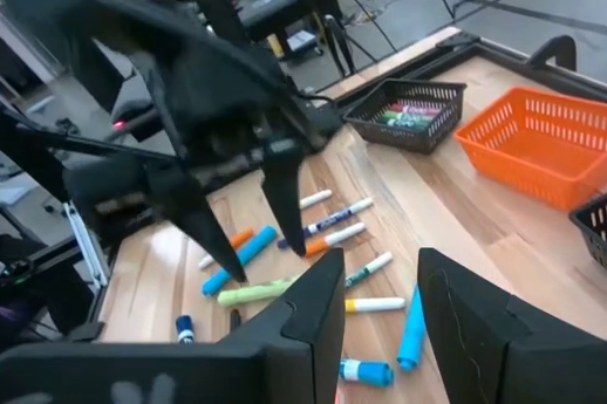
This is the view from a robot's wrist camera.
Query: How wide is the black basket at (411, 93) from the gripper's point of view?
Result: 166 millimetres
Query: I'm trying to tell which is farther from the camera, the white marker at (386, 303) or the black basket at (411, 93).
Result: the black basket
